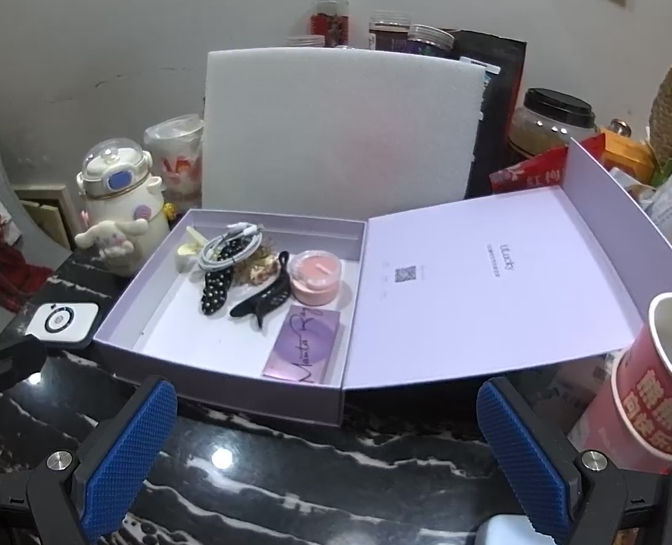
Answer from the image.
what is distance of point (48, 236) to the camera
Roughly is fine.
Roughly 91 centimeters
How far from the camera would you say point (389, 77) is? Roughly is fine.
Roughly 36 centimeters
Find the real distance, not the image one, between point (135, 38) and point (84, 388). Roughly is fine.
Roughly 66 centimeters
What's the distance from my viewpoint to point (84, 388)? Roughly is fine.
Roughly 30 centimeters
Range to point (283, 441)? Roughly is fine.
Roughly 28 centimeters
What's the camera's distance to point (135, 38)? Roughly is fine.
Roughly 58 centimeters
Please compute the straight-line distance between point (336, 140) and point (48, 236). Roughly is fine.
Roughly 101 centimeters
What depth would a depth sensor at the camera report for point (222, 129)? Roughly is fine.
Roughly 46 centimeters
